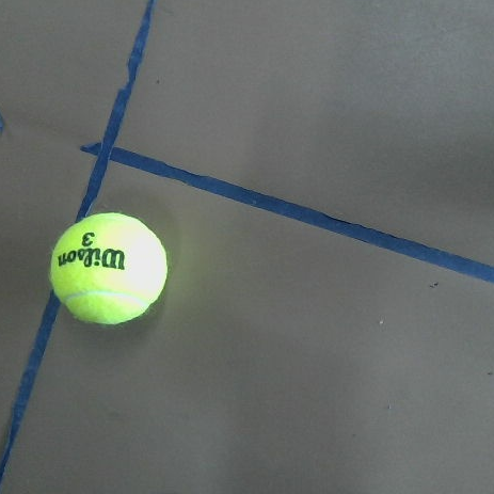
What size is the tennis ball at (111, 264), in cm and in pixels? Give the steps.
Actual span ≈ 6.5 cm
Opposite edges: (68, 308), (147, 228)
Apparent span = sqrt((147 - 68)^2 + (308 - 228)^2) = 112 px
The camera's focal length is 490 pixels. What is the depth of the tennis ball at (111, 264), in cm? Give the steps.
Distance = focal length * actual span / apparent span = 490 * 6.5 / 112 = 28.4 cm
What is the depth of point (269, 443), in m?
0.329
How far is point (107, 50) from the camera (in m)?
0.355
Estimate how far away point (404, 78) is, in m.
0.329
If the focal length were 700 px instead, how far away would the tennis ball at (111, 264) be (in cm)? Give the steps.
Distance = focal length * actual span / apparent span = 700 * 6.5 / 112 = 40.6 cm
